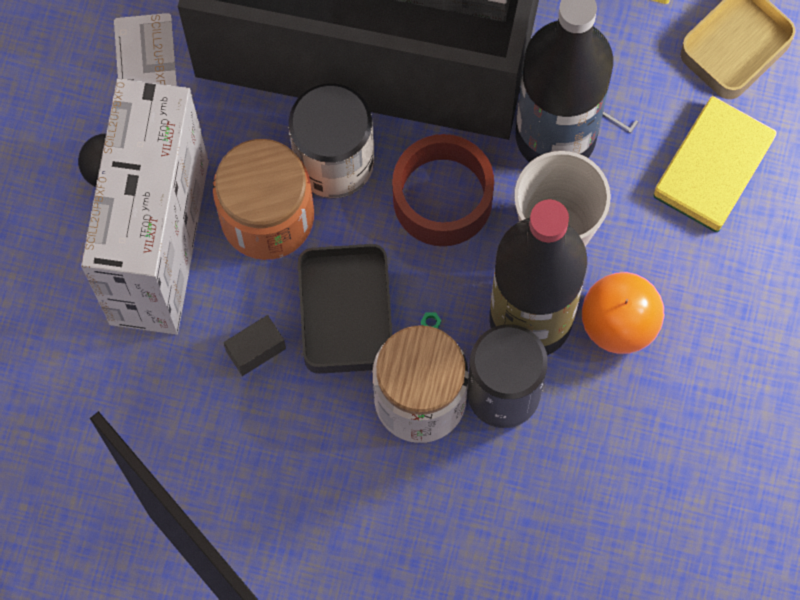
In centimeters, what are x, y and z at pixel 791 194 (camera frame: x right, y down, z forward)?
(36.1, -9.7, 214.8)

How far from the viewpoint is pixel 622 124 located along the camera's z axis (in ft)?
7.098

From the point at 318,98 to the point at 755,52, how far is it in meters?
0.427

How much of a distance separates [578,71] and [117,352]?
498 mm

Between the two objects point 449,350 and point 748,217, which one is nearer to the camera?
point 449,350

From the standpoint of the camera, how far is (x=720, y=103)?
214.6 cm

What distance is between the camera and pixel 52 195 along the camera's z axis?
2152mm

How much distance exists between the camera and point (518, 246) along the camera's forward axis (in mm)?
1901

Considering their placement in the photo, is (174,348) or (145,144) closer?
(145,144)

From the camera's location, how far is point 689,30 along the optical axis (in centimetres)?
219.2

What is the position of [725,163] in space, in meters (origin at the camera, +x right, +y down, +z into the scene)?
(0.298, -0.125, 2.131)

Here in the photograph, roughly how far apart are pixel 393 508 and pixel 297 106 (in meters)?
0.366

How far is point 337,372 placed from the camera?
2.105 meters

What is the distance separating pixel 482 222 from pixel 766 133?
0.899ft

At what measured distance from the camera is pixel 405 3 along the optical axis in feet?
7.212

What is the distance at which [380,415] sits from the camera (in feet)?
6.782
